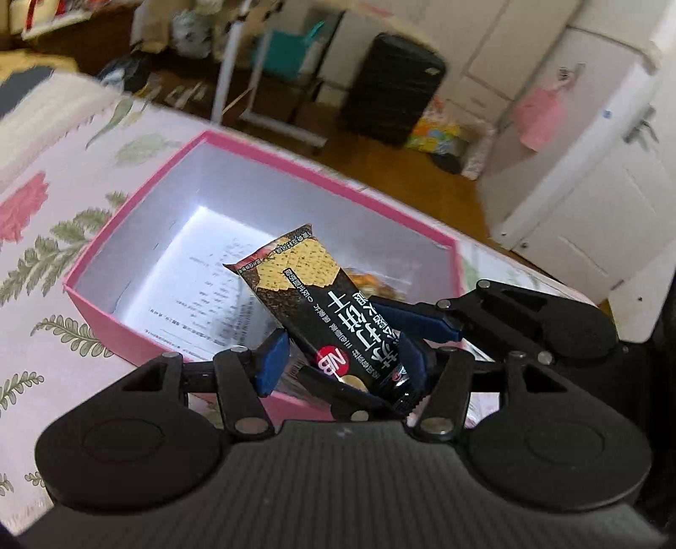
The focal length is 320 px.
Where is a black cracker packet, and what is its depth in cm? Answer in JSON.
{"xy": [334, 324], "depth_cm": 16.1}
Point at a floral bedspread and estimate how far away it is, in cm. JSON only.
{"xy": [97, 176], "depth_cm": 31.8}
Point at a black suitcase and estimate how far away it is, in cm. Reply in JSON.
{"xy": [400, 77], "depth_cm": 123.9}
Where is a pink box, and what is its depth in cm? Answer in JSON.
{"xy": [151, 286], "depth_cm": 26.7}
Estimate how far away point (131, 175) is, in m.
0.34
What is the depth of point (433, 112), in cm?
150.5
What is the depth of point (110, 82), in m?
0.65
